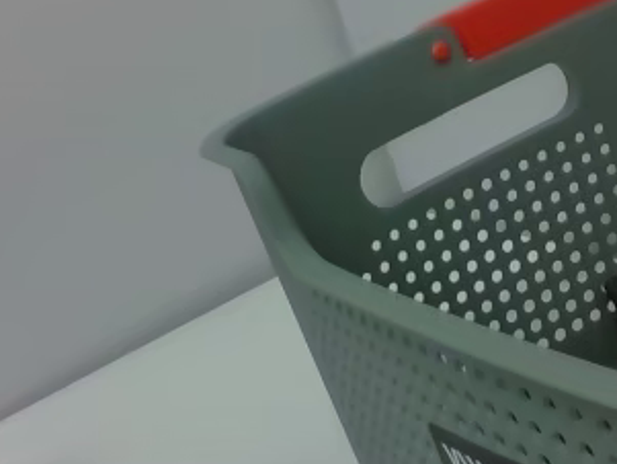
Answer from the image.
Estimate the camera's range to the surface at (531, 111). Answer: 760 mm
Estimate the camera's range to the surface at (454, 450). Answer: 379 mm
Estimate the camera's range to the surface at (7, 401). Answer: 872 mm
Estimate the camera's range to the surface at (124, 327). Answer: 896 mm
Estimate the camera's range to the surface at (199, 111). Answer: 886 mm
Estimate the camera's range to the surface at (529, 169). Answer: 560 mm
